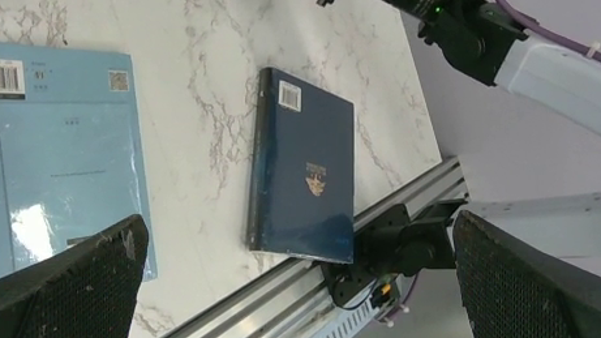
Is it false that the light blue book near 44,115 sits left of the photo's centre?
Answer:
No
If someone pokes the right side of the light blue book near 44,115 from the camera's perspective, does it slide closer or farther with respect to the navy book near 303,157?
Answer:
Farther
